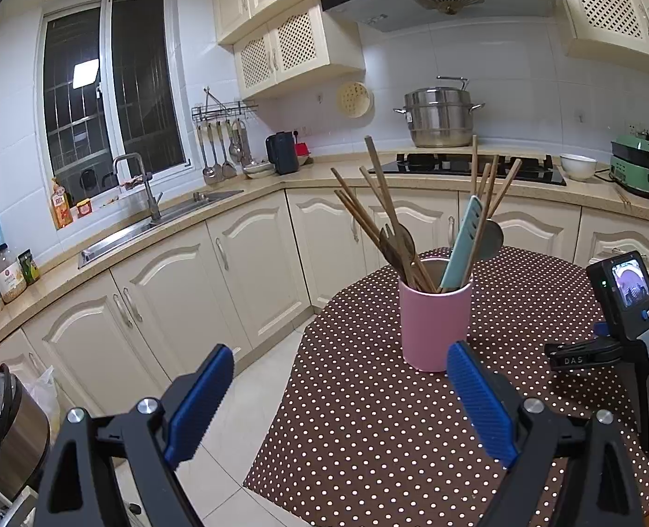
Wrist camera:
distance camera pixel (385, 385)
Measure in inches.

Roughly 11.3 in from the viewpoint.

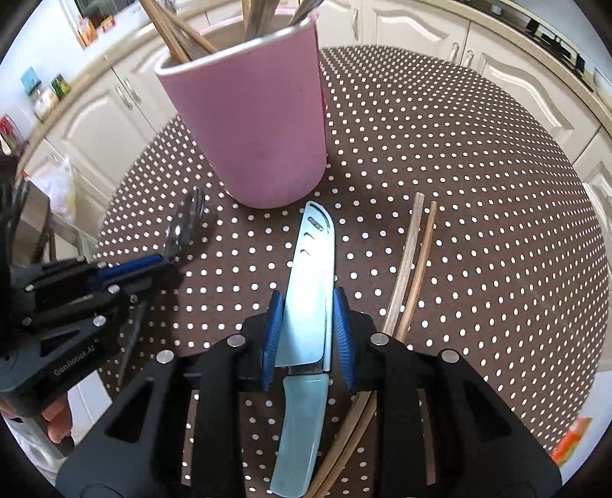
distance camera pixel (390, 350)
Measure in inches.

Roughly 2.5 in from the viewpoint.

